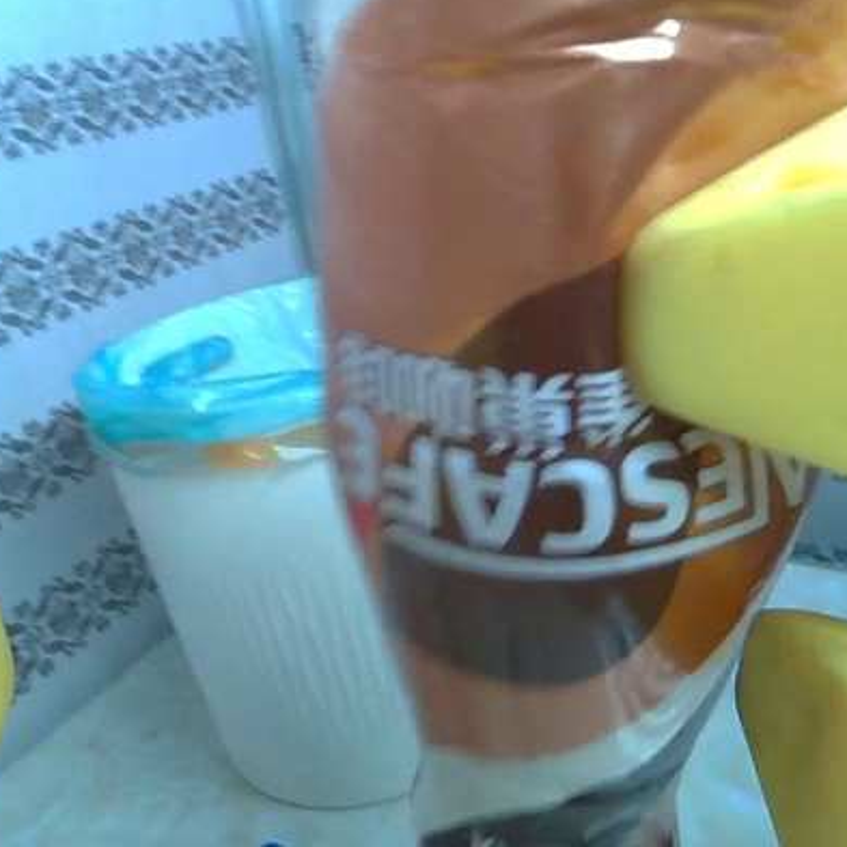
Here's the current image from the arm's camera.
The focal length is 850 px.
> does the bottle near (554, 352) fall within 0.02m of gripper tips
No
